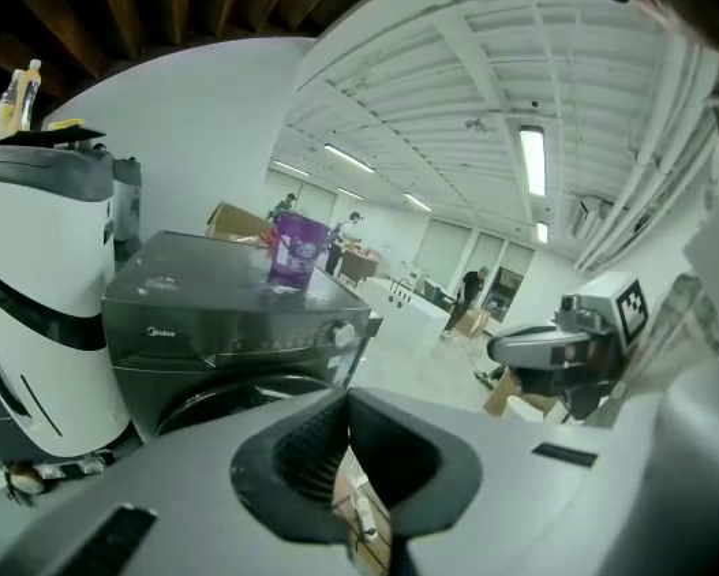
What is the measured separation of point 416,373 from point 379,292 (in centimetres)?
180.1

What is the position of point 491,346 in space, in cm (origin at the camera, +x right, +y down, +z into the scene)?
(15.5, 6.8, 21.6)

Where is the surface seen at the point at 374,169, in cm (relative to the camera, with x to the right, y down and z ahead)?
(35.0, -253.9, 405.9)

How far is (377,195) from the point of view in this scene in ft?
17.082

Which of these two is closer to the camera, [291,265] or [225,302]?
[225,302]

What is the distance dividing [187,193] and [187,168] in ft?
0.593

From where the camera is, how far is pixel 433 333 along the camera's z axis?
3.151 m

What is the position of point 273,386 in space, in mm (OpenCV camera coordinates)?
(-189, 223, 411)

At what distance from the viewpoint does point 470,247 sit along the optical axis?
5123 millimetres

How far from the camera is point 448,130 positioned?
84.85 inches

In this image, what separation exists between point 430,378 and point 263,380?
8.191 feet

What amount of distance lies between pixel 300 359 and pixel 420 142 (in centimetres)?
347.0

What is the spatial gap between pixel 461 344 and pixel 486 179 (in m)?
3.010

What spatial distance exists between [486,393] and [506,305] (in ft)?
9.704

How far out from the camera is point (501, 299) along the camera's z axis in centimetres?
455.3

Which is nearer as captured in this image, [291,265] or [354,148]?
[291,265]

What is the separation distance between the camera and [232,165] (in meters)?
1.286

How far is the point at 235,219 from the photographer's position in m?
1.151

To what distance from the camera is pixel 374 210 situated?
5.538 meters

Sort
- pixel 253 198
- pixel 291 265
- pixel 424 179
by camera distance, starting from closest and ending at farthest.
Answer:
pixel 291 265
pixel 253 198
pixel 424 179

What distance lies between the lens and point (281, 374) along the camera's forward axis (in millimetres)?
435

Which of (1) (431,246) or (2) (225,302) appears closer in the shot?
(2) (225,302)

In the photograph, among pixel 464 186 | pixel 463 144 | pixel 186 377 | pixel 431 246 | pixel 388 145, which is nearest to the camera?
pixel 186 377
